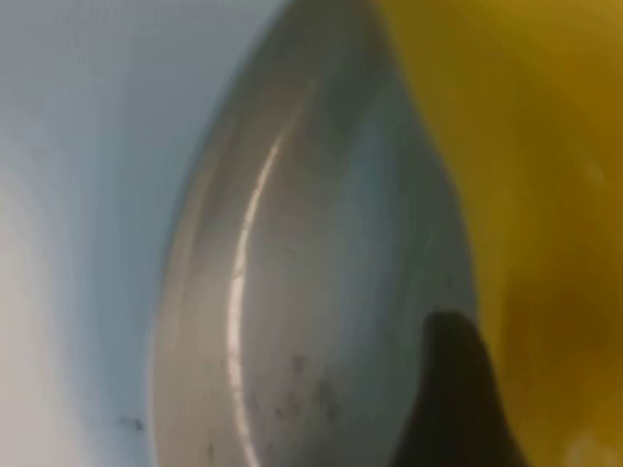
Prompt: Depth reading at point (331,101) (cm)?
Response: 15.3

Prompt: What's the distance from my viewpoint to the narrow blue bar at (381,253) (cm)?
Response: No narrow blue bar in this image

Prompt: Find a plate and give the pixel.
Response: (294,332)

Prompt: Is point (242,127) out past 10 cm from the camera? Write 1 for yes and 0 for no.
Response: 1

